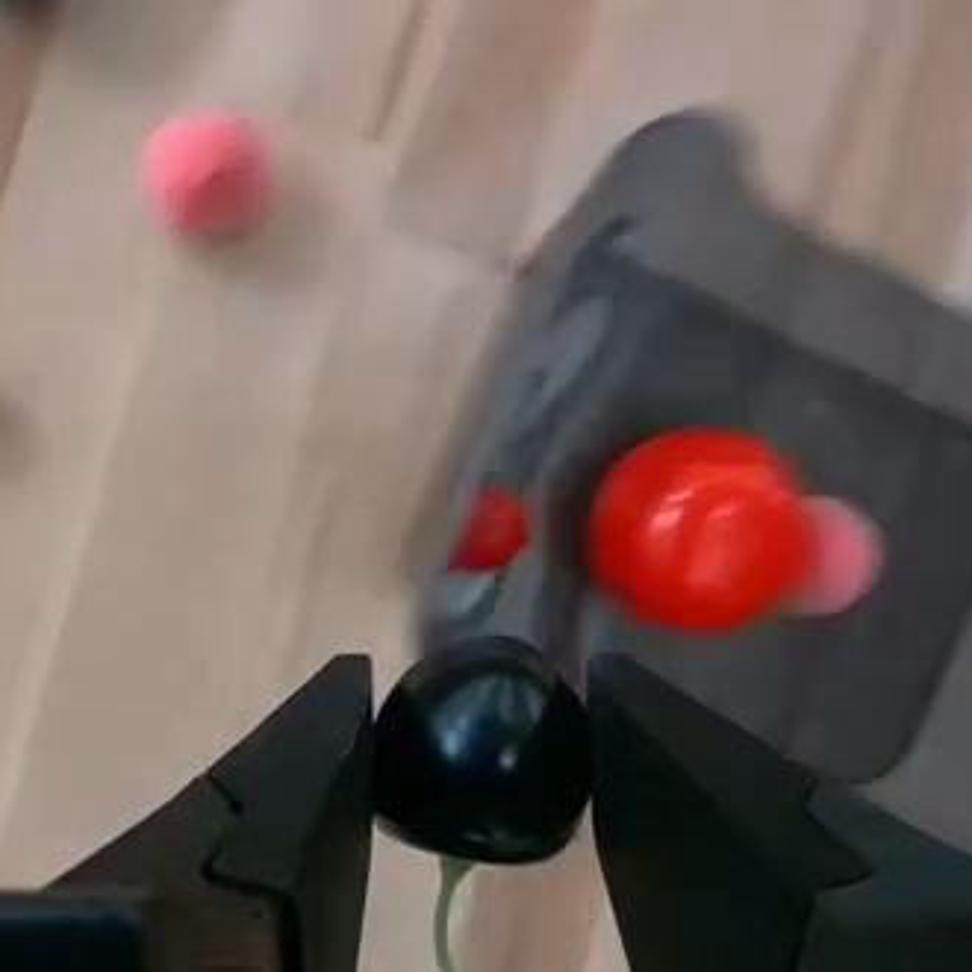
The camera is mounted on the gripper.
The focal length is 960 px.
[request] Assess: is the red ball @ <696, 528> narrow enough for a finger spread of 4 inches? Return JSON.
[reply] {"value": true}
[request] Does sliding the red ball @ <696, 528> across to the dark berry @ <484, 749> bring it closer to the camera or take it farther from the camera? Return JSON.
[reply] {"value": "closer"}
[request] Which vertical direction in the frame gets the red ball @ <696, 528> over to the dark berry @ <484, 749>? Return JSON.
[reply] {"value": "down"}
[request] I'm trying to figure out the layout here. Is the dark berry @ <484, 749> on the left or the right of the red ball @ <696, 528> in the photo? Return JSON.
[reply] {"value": "left"}
